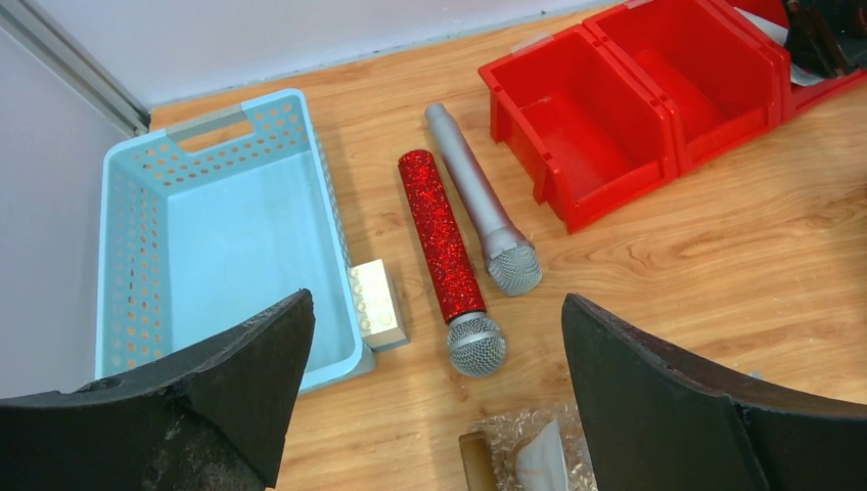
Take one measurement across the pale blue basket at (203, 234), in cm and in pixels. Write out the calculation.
Real span ≈ 21.6 cm
Opposite edges: (97, 298), (341, 227)
Span in the image = √((341 - 97)² + (298 - 227)²) = 254 px
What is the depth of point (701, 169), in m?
0.450
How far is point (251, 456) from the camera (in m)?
0.099
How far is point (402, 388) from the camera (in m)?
0.395
